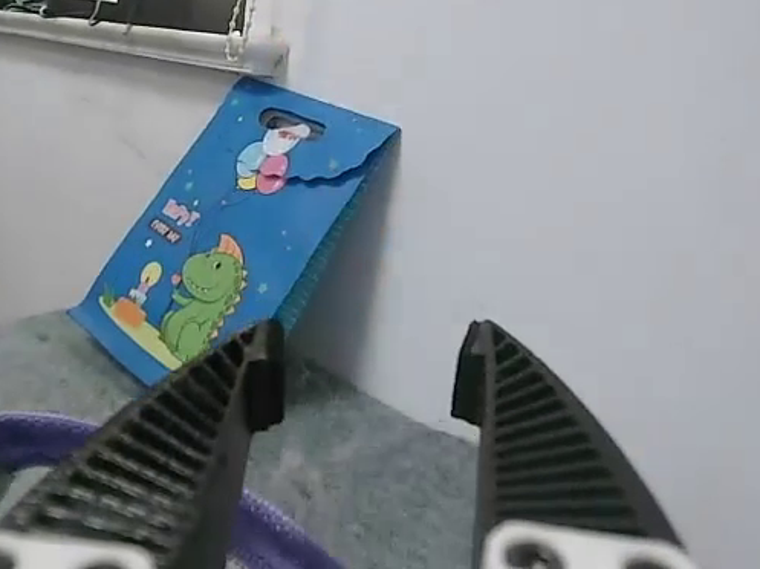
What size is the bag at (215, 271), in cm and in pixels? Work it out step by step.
True size ~ 25.6 cm
Endpoints: (138, 377), (334, 108)
Size in pixels = sqrt((334 - 138)**2 + (377 - 108)**2) = 333 px
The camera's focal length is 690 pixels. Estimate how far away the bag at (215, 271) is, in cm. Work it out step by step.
Depth = focal length * true size / size in pixels = 690 * 25.6 / 333 = 53.0 cm
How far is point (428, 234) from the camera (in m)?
0.512
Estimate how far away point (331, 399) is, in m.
0.550
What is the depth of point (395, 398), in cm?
54.7
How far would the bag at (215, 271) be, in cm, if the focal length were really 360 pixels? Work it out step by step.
Depth = focal length * true size / size in pixels = 360 * 25.6 / 333 = 27.7 cm
